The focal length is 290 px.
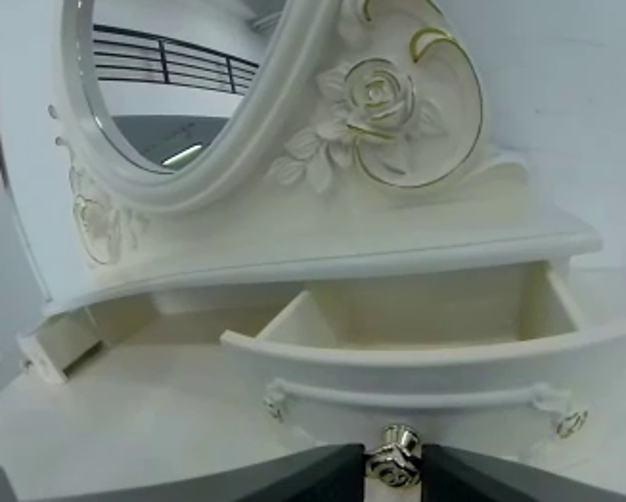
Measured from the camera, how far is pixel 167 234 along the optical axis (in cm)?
41.6

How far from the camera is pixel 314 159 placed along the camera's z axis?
28.9 cm

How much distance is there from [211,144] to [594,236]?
34.5 cm

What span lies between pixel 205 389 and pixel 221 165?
0.737ft

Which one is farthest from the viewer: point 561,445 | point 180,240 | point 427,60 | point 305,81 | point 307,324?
point 180,240

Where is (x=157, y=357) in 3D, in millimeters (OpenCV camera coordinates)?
(-195, 120, 338)

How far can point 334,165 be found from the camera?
0.282 m

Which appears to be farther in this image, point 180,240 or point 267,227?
point 180,240

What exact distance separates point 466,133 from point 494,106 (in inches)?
1.77

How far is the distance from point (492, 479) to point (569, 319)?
7.8cm

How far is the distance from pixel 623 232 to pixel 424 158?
8.14 inches

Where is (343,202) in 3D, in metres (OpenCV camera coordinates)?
(0.029, -0.048, 0.288)

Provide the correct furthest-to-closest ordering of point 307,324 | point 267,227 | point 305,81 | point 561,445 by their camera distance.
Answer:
point 267,227 > point 305,81 > point 307,324 > point 561,445

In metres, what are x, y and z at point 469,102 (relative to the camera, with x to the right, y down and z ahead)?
(0.118, -0.126, 0.206)

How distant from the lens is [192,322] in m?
0.405

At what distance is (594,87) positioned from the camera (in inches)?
6.45

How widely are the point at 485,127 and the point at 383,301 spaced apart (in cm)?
16.7

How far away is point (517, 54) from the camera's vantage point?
19.0cm

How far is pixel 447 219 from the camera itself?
20.8 cm

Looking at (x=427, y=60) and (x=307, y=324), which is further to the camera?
(x=427, y=60)

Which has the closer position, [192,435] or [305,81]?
[192,435]

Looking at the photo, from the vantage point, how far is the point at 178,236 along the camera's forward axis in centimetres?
40.5

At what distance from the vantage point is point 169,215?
40.0 centimetres
